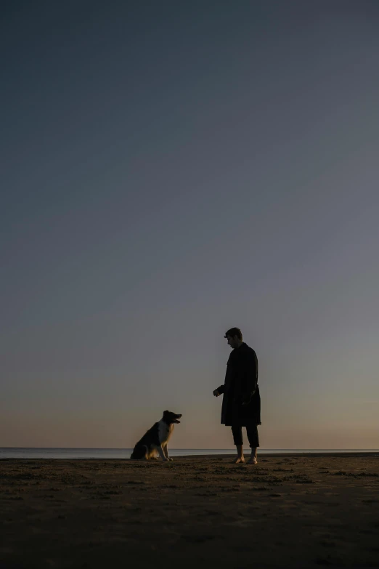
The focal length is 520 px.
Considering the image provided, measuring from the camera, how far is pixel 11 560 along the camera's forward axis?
7.93 ft

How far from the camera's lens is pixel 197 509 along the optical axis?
3.77 metres

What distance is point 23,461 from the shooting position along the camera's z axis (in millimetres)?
9562

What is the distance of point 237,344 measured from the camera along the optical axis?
10.0 meters

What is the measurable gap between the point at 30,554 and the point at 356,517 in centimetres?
215

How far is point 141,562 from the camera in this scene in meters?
2.43

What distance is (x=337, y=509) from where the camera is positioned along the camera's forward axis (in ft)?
12.6

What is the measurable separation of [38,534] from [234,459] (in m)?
7.54

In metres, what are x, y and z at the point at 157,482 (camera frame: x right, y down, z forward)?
(-0.35, 2.16, 5.70)

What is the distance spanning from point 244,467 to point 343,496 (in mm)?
3643

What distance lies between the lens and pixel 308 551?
2623 millimetres

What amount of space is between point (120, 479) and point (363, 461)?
620 centimetres

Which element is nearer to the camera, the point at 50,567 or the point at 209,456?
the point at 50,567

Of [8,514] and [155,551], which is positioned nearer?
[155,551]

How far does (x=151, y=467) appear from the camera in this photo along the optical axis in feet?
26.9

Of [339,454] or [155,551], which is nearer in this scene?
[155,551]

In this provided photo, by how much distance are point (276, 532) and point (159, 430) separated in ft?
31.4

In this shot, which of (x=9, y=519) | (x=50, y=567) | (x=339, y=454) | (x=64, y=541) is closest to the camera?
(x=50, y=567)

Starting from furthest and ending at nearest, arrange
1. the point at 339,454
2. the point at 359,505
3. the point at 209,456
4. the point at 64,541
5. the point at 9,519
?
the point at 339,454
the point at 209,456
the point at 359,505
the point at 9,519
the point at 64,541

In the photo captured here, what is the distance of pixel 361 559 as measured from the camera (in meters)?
2.51

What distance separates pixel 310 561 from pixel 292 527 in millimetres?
715

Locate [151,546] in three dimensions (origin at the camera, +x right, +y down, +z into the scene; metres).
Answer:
(-0.20, 1.35, 2.69)

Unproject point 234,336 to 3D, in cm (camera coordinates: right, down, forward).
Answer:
(86, 99, 1003)
